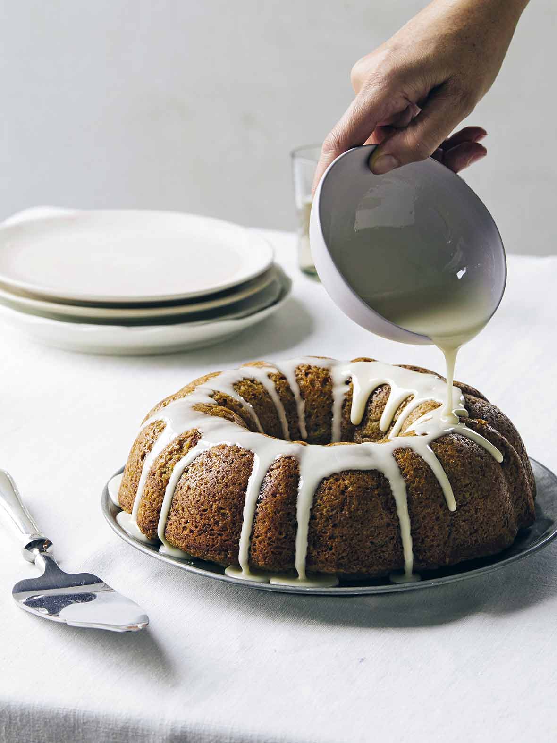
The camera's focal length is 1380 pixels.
the white ceramic bowl at (401,223) range from camera: 0.863 metres
the bundt cake at (327,472) camera range: 0.784 metres
the point at (388,239) observed depth: 0.861 metres
the point at (8,546) observed depth: 0.833 metres
depth reading for the point at (464,94): 0.881 metres
the point at (466,421) distance from viewpoint: 0.834 metres
